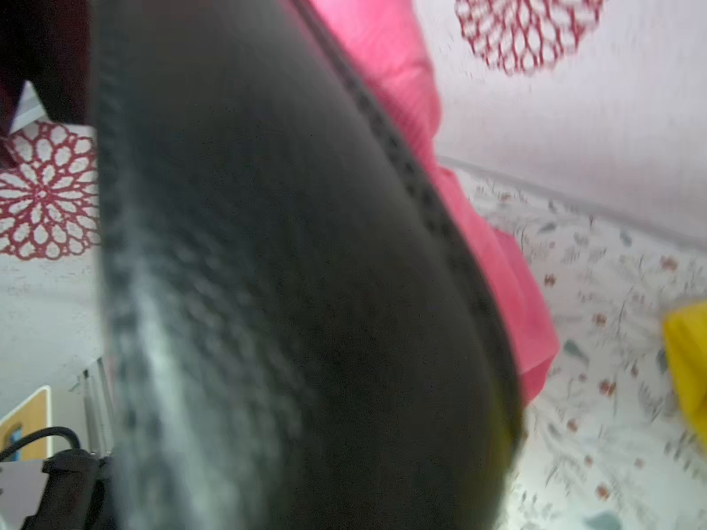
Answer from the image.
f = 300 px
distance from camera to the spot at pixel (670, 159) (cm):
37.8
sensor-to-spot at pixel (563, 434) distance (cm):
32.7
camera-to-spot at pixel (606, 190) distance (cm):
46.0
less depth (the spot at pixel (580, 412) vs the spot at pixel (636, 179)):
spot at pixel (580, 412)
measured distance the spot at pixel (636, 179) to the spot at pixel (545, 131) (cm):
14.4
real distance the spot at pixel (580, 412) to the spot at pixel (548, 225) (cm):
27.0
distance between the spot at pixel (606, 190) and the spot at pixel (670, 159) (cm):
8.6
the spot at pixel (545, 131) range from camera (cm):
46.9
